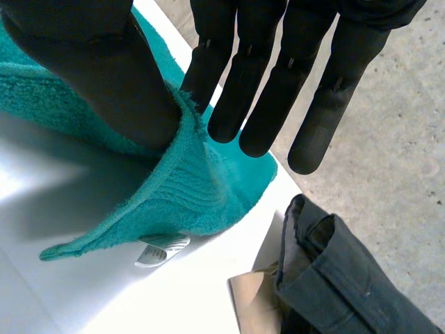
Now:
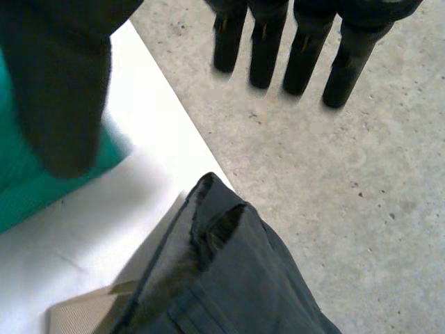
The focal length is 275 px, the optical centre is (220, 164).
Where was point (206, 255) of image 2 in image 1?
[313, 248]
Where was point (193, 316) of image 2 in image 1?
[325, 267]
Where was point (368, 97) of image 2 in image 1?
[432, 111]
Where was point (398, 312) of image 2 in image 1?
out of view
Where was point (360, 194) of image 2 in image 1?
[439, 202]
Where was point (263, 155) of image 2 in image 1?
[336, 173]
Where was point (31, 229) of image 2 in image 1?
[208, 235]
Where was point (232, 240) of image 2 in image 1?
[335, 234]
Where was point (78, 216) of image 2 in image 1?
[225, 228]
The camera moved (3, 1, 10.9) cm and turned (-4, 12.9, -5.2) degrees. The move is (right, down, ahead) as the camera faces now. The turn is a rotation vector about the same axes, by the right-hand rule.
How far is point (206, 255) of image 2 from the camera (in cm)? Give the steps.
In image 1: (313, 248)
Lens distortion: small
With the camera's turn undone = (313, 248) rotated by (4, -12.9, 5.2) degrees = (240, 229)
Shift in x = 240 - 206 = 34 px
Pixels from centre = 240 - 220 = 20 px
Depth = (focal length * move right - pixels from centre * move ahead) / shift = (275 * 3 - 20 * 10.9) / 34 = (825 - 218) / 34 = 607 / 34 = 17.9 cm
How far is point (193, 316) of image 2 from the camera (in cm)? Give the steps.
In image 1: (325, 267)
Lens distortion: small
With the camera's turn undone = (325, 267) rotated by (4, -12.9, 5.2) degrees = (249, 246)
Shift in y = 246 - 316 = -70 px
Pixels from centre = 246 - 164 = 82 px
Depth = (focal length * move down - pixels from centre * move ahead) / shift = (275 * 1 - 82 * 10.9) / (-70) = (275 - 893.8) / (-70) = -618.8 / (-70) = 8.8 cm
